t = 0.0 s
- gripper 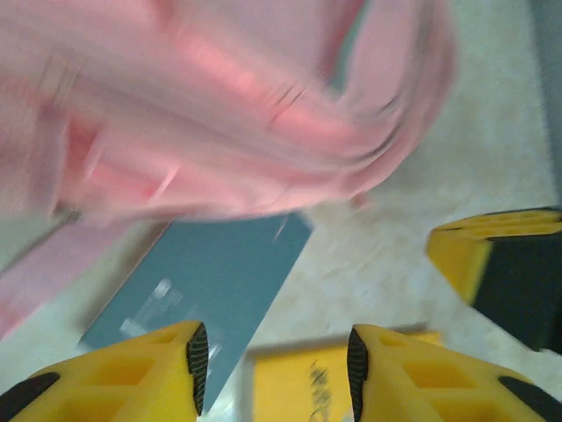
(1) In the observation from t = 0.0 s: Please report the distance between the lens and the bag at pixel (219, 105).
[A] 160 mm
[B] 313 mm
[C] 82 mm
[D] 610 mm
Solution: A
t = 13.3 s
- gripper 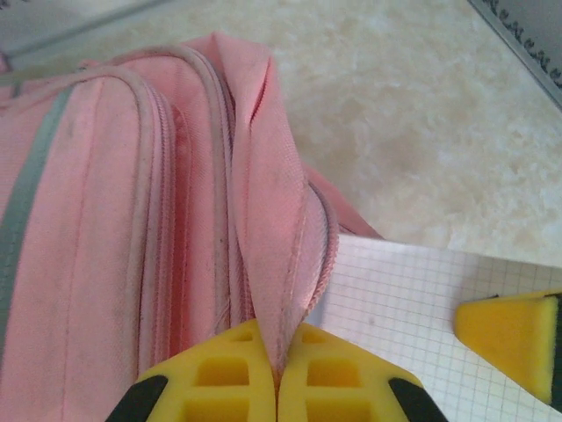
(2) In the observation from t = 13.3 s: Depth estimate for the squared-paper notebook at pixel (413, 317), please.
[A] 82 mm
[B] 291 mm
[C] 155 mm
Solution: C
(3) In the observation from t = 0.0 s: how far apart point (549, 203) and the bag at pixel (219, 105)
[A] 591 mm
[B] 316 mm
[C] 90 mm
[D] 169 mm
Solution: A
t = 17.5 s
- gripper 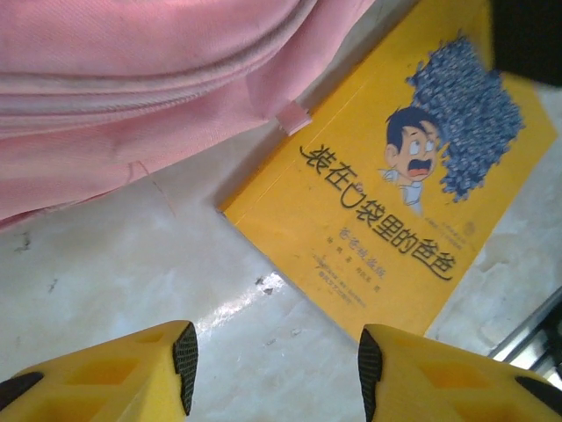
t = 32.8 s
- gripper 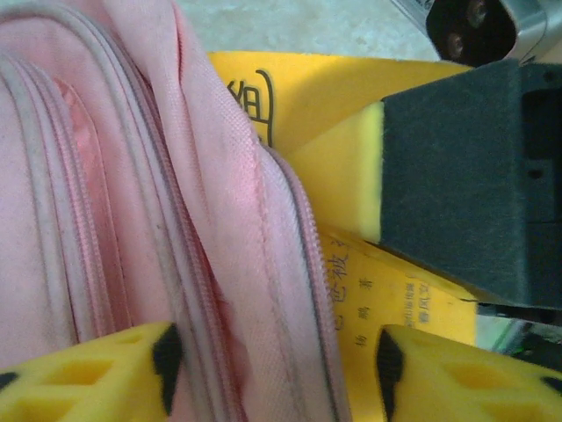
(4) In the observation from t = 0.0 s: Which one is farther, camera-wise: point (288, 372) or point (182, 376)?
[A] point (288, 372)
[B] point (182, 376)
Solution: A
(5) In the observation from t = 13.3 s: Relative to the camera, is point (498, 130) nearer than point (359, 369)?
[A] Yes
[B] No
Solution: B
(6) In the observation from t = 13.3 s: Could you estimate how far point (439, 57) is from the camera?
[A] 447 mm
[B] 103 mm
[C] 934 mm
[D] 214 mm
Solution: A
